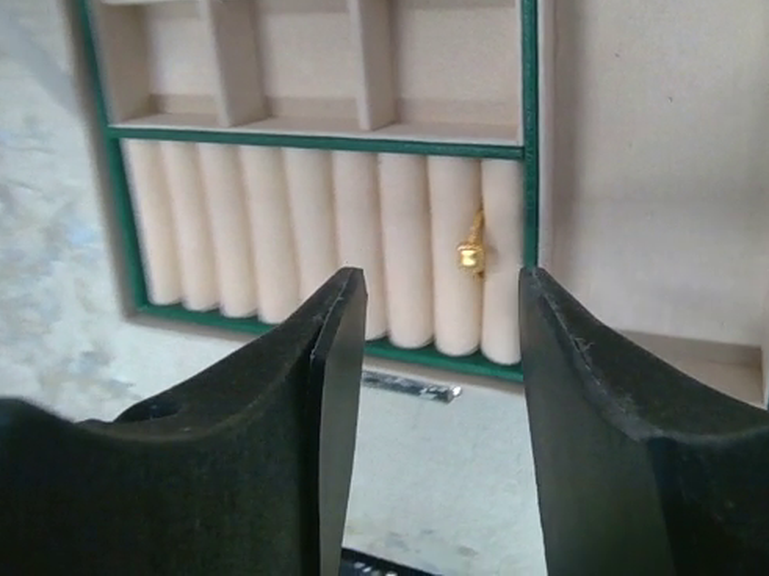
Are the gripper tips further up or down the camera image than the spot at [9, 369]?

Up.

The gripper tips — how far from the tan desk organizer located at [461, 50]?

2.7 inches.

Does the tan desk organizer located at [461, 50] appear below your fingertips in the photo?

No.

